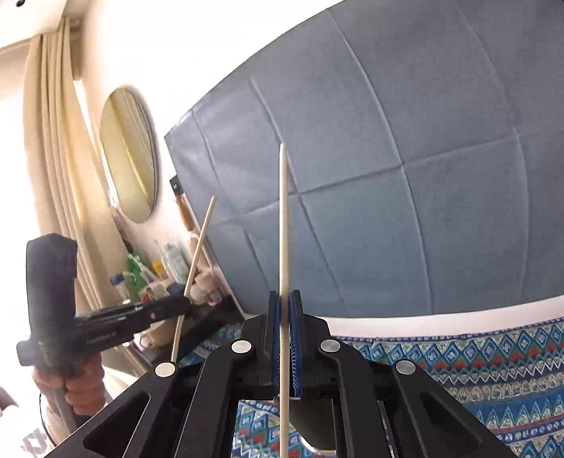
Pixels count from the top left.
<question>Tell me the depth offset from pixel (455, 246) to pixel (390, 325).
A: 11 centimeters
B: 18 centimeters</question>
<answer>A</answer>
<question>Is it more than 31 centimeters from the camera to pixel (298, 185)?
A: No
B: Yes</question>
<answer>B</answer>
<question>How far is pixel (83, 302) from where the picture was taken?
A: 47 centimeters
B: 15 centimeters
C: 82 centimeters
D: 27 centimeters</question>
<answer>C</answer>
